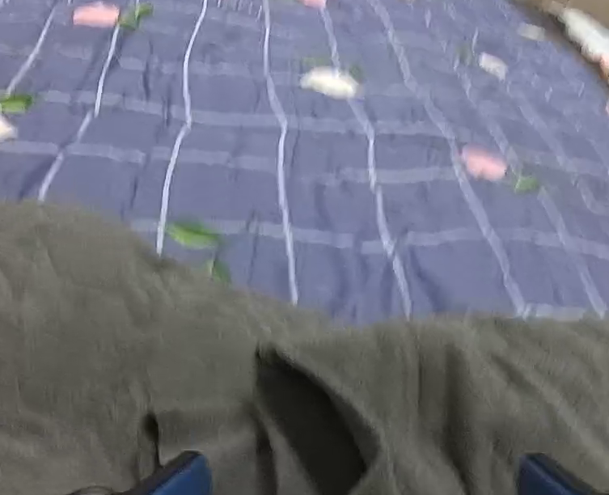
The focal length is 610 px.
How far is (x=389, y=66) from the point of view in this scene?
538 millimetres

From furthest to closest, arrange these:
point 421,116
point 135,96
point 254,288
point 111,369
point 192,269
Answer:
point 421,116
point 135,96
point 254,288
point 192,269
point 111,369

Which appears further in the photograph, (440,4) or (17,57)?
(440,4)

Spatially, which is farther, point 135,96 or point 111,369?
point 135,96

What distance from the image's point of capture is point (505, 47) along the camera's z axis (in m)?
0.708

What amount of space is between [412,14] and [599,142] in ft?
0.937

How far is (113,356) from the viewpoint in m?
0.206

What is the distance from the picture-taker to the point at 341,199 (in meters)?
0.363

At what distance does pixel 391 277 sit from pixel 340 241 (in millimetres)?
35

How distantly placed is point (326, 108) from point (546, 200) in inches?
6.96

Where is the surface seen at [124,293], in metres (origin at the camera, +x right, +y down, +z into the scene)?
(-0.067, 0.016, 0.216)

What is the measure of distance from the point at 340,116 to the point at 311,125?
0.032 meters

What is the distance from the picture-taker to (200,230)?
298 mm

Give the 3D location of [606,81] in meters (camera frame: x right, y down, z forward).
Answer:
(0.530, -0.314, 0.954)

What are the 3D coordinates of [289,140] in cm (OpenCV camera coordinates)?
(-1.0, -7.2, 40.0)

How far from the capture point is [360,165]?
39.7cm

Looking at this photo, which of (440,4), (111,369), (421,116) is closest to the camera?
(111,369)

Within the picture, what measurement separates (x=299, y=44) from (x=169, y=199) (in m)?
0.290

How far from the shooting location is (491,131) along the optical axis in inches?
19.02

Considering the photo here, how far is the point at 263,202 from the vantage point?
0.335 meters

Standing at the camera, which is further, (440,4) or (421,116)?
(440,4)

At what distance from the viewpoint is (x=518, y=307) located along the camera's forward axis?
12.25 inches

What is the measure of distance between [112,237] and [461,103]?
373mm
